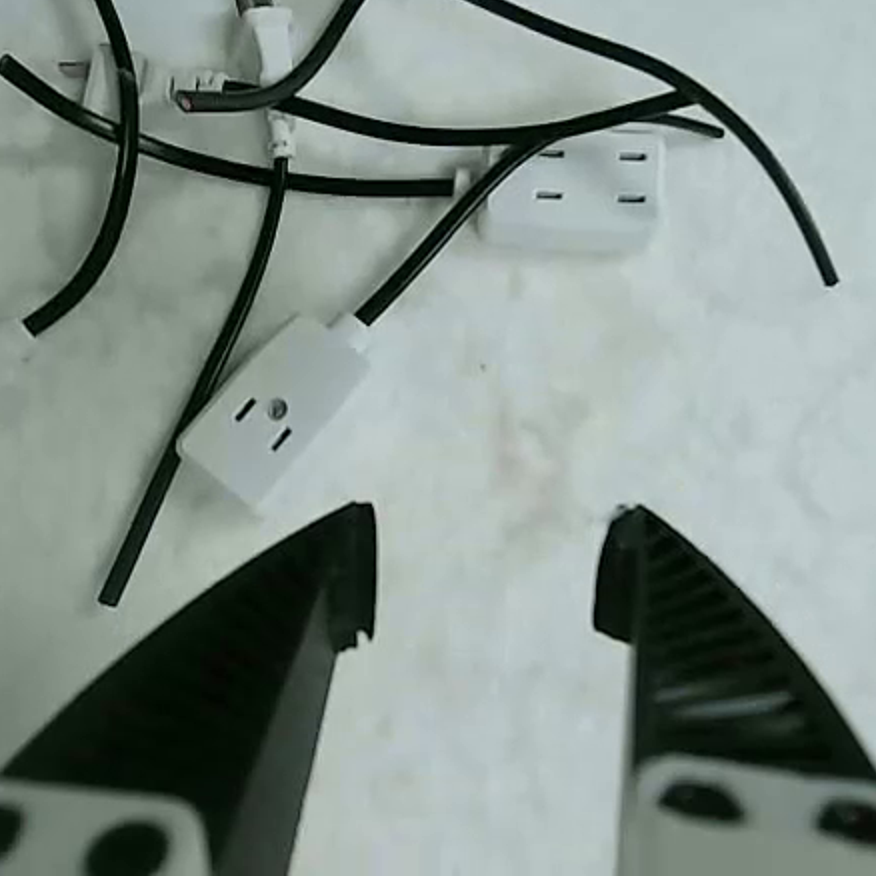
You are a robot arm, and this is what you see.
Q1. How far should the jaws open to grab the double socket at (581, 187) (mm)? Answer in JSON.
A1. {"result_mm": 30}

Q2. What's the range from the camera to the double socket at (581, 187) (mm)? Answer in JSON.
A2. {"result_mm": 238}

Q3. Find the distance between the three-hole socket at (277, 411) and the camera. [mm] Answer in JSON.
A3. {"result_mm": 228}

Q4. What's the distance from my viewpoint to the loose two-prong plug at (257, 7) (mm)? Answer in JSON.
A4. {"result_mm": 251}

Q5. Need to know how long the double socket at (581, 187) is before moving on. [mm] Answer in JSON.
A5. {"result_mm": 44}

